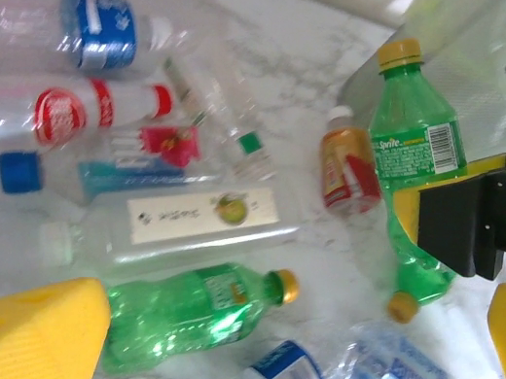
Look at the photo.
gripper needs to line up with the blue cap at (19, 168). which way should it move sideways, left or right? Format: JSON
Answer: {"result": "left"}
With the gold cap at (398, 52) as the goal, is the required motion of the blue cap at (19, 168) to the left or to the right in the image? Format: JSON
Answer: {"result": "right"}
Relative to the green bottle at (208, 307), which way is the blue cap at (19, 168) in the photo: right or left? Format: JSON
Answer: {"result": "left"}
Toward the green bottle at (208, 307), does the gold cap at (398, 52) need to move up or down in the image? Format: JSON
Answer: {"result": "down"}
